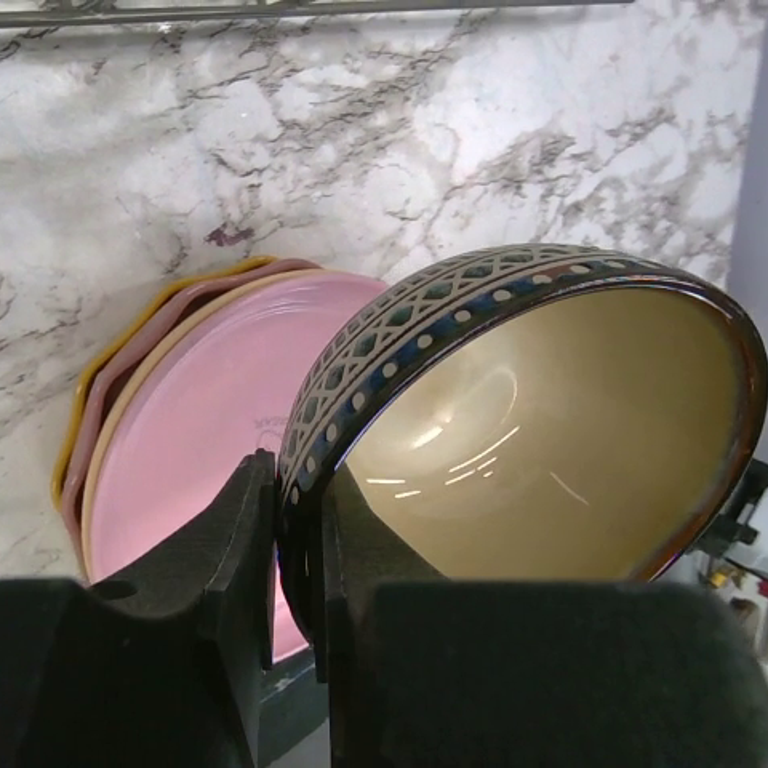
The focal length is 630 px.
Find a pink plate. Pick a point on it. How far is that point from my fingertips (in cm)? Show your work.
Where the fingertips would meet: at (298, 471), depth ≈ 14.9 cm
Pink plate: at (213, 404), depth ≈ 26.8 cm
Ahead = object depth - fingertip depth = 26.8 - 14.9 = 11.9 cm
Right of the fingertips ≈ -4.2 cm
Down from the fingertips ≈ -1.4 cm
Distance = √(ahead² + right² + down²) = √(11.9² + (-4.2)² + (-1.4)²) = 12.7 cm
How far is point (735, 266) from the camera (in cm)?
69.9
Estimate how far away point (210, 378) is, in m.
0.261
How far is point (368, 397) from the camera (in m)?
0.104
